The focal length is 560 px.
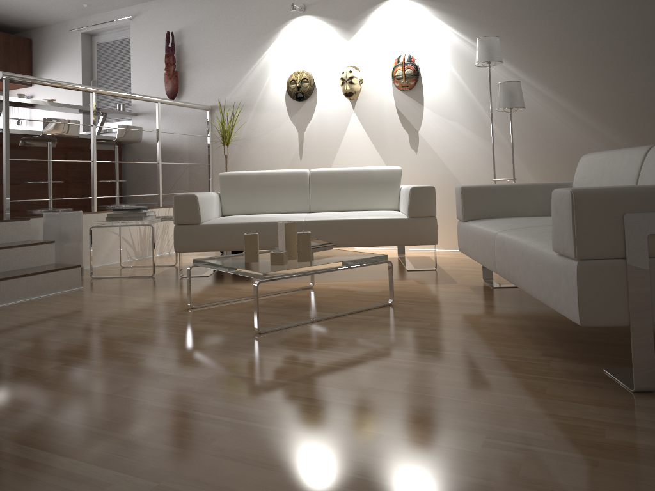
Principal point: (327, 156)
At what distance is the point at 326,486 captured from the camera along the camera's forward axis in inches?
45.0

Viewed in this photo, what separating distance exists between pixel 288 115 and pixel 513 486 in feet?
15.3

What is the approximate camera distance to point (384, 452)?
1.28 m

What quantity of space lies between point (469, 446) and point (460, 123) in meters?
3.74

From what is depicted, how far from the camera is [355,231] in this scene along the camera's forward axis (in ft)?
12.2

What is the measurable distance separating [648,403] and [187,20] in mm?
5746

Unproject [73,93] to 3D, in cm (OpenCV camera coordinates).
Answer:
(-320, -79, 706)

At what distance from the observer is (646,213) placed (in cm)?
159

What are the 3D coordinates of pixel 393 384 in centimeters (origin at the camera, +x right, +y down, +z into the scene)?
(20, 70, 170)

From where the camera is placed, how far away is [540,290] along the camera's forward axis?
1.89 m

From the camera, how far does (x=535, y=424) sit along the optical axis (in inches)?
54.9

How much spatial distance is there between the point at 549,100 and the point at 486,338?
9.36ft

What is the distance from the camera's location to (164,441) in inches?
54.1

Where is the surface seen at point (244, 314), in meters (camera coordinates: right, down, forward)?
(-0.40, 0.77, 2.70)

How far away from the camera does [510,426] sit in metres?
1.39

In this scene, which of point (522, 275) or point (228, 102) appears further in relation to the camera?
point (228, 102)

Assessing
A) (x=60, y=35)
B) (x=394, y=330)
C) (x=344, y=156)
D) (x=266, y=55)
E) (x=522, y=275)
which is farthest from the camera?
(x=60, y=35)

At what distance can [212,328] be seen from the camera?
2.46m

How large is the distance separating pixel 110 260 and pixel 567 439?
4.19 metres

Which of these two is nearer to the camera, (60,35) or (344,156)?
(344,156)

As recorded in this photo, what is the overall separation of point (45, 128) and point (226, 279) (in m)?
2.49

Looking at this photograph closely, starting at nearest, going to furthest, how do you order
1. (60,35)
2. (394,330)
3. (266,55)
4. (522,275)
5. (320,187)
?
1. (522,275)
2. (394,330)
3. (320,187)
4. (266,55)
5. (60,35)

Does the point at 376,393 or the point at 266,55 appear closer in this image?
the point at 376,393
